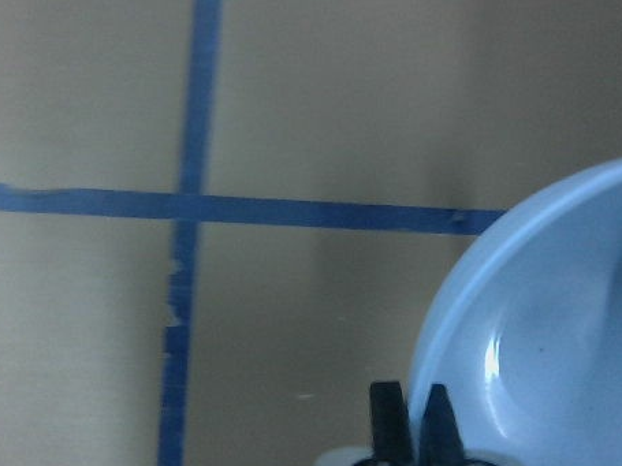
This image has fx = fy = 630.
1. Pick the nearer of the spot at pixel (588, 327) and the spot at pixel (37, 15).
the spot at pixel (588, 327)
